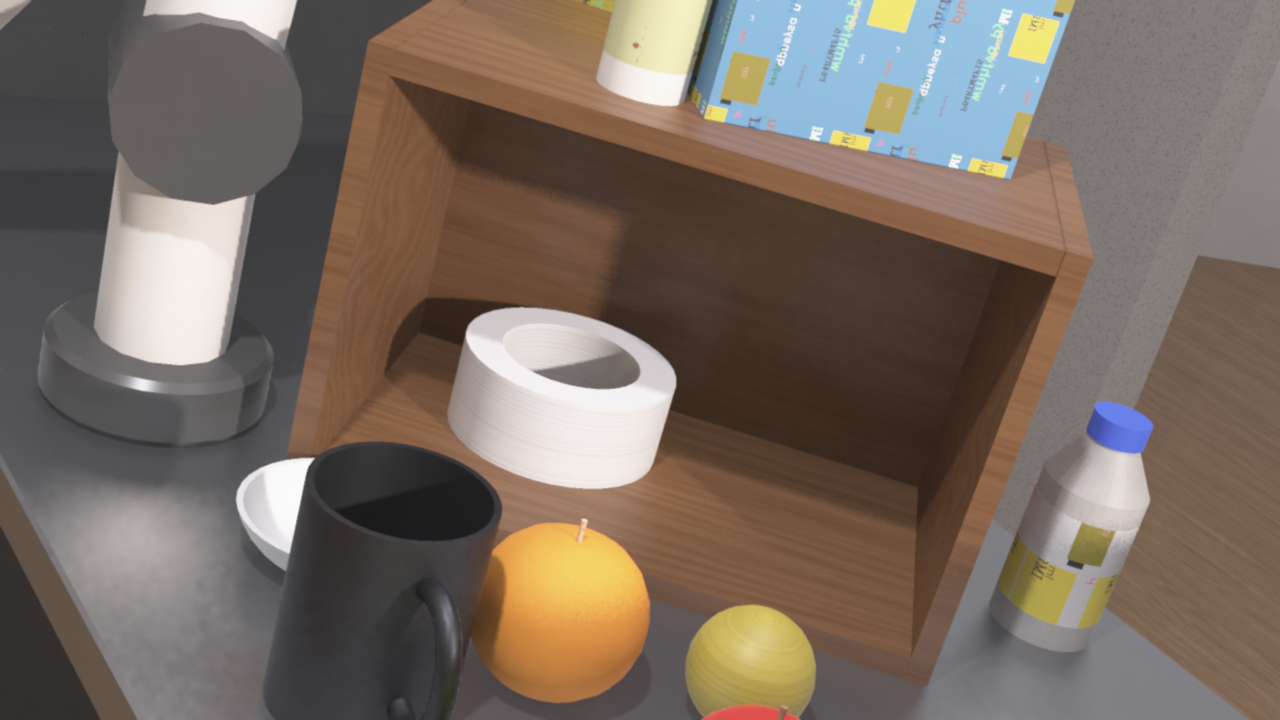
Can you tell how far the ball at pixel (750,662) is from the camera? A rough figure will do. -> Roughly 0.73 metres.
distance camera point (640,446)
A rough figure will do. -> Roughly 0.91 metres.
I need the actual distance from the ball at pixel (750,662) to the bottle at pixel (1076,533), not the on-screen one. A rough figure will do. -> Roughly 0.23 metres.
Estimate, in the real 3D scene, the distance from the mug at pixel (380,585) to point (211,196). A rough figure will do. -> Roughly 0.25 metres.
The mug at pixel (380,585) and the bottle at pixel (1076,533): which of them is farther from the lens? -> The bottle.
